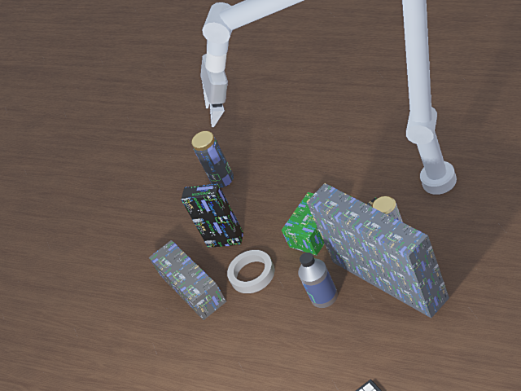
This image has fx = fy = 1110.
Prompt: What's the minimum gripper opening that fits around the jar at pixel 212,159? Report lengths in centimeters.
Response: 6cm

Prompt: Grasp planning: width of the bottle at pixel 317,281? Report lengths in centimeters.
Response: 6cm

Prompt: In this image, is the box at pixel 212,215 narrower than 20cm?
Response: yes

